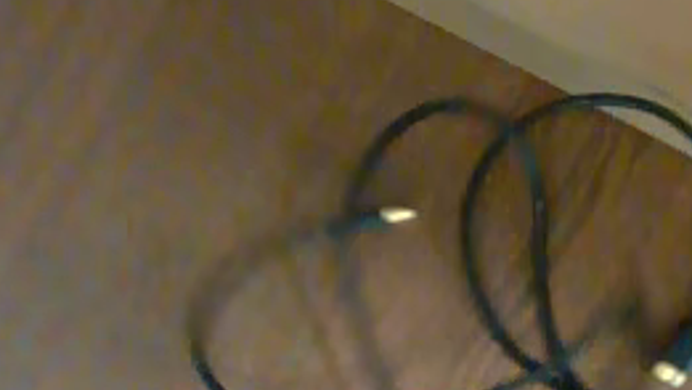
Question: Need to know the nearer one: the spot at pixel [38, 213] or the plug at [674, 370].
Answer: plug at [674, 370]

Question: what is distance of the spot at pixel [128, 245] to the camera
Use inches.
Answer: 19.0

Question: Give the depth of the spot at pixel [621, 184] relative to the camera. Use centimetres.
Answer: 39.1

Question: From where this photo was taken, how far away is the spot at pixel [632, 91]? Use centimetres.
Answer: 37.1

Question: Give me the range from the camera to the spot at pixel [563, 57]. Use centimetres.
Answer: 38.5

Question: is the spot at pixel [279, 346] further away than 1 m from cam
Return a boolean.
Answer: false

